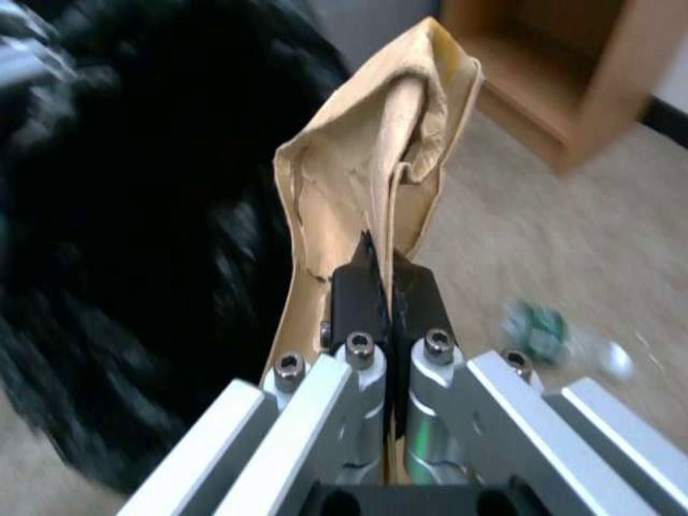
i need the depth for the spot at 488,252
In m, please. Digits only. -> 0.632
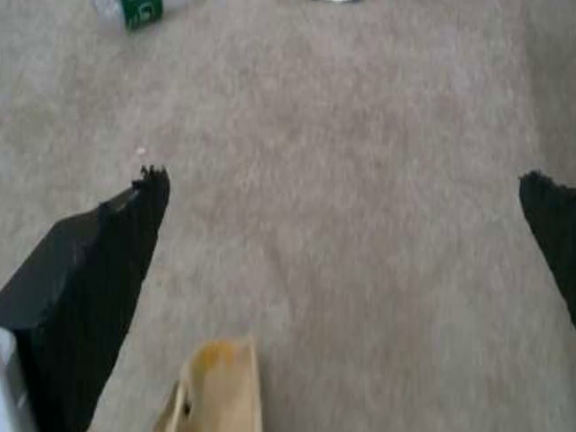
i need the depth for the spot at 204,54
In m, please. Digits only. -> 0.565
